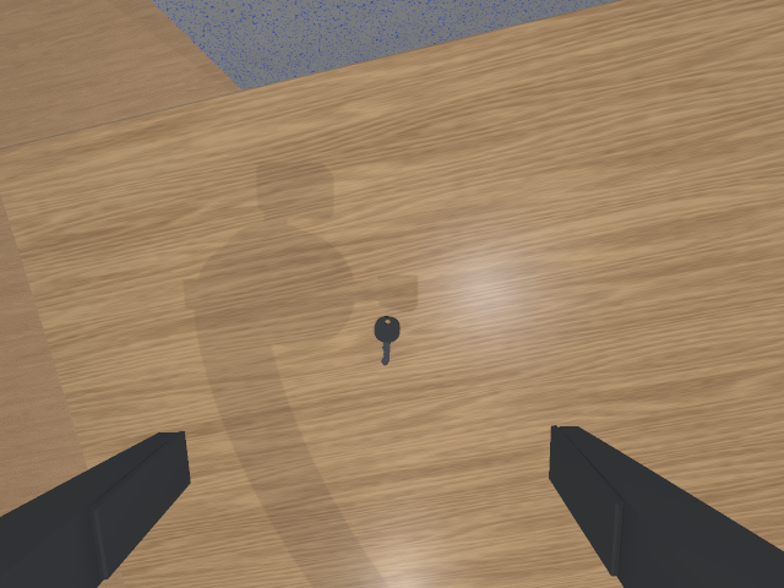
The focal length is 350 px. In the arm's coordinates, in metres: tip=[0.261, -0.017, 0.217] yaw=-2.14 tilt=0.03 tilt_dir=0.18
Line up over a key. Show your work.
Key: pixel (386, 335)
Spot straight below the gripper: (391, 326)
Error right in the image ≈ -0.004 m
Error up in the image ≈ -0.006 m
Image right, in the arm's axes = (cos(yaw), sin(yaw)) = (cos(-2.14), sin(-2.14)) = (-0.539, -0.842)
Image up, in the arm's axes = (-sin(yaw), cos(yaw)) = (0.842, -0.539)
Move = error right × image right + error up × image up = -0.004 × (-0.539, -0.842) + (-0.006) × (0.842, -0.539) = (-0.003, 0.007) m
Target = tip + move = (0.261, -0.017) + (-0.003, 0.007) = (0.258, -0.010) m
Distance to move = √((-0.003)² + 0.007²) = 0.008 m
Already lined up (within 0.02 m)? 0.008 < 0.02, so yes
